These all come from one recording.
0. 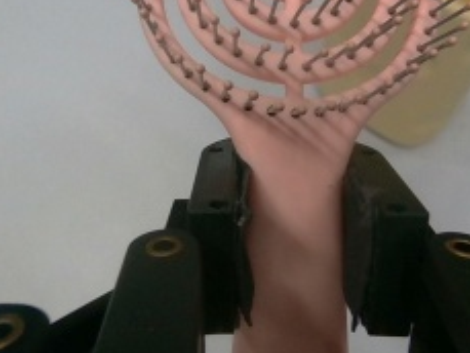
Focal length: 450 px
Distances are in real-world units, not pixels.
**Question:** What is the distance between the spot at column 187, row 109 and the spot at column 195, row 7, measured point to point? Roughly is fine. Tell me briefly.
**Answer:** Straight line: 8 in.

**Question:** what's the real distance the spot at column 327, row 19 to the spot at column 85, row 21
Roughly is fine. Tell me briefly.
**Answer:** Roughly 12 in.

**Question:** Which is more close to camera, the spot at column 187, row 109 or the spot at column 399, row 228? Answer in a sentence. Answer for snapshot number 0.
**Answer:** I'd say the spot at column 399, row 228.

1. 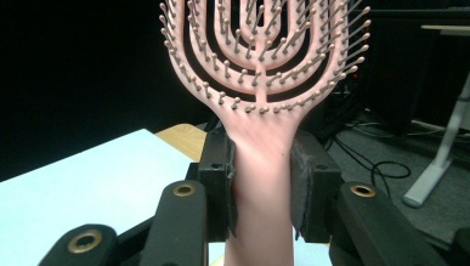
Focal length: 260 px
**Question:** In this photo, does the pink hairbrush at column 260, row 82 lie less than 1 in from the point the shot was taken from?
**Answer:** No

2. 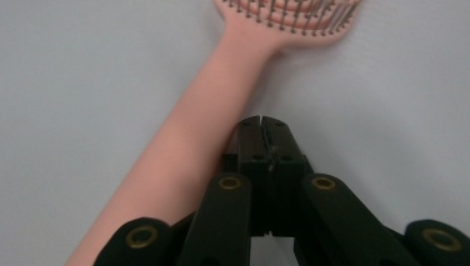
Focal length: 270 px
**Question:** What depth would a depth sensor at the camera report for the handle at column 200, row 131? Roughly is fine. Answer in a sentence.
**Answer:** The handle at column 200, row 131 sits about 3 in away.

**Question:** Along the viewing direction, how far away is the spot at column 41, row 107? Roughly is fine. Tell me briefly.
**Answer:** 5 in.

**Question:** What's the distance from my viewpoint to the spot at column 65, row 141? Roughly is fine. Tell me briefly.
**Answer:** Estimated at 4 in.

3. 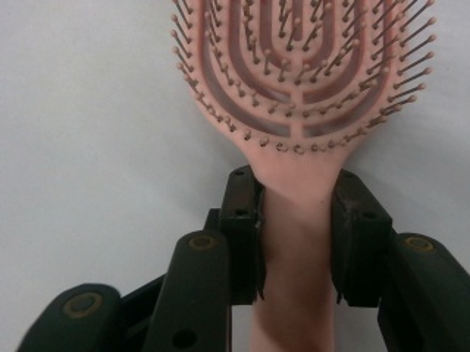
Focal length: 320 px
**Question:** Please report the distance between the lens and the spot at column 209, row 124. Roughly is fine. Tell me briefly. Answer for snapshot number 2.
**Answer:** Looks like 3 in.

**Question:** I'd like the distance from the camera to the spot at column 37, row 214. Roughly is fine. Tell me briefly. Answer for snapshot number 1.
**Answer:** 13 in, roughly.

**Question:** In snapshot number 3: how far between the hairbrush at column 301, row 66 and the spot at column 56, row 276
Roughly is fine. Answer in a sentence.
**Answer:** My estimate is 4 in.

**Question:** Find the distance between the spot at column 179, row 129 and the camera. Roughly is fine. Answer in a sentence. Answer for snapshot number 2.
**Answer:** I'd estimate 3 in.

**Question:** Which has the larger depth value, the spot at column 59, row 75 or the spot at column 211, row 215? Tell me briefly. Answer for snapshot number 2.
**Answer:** Looks like the spot at column 59, row 75.

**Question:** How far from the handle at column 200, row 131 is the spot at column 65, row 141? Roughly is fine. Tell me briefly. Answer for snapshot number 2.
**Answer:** Somewhere around 3 in.

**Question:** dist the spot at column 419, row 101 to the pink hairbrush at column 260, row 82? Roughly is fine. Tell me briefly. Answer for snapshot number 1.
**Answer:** Roughly 74 in.

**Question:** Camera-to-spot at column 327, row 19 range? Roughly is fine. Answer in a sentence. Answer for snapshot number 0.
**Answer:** That's 3 in.

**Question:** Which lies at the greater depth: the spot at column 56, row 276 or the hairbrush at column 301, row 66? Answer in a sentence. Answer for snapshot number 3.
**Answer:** The spot at column 56, row 276 sits farther back.

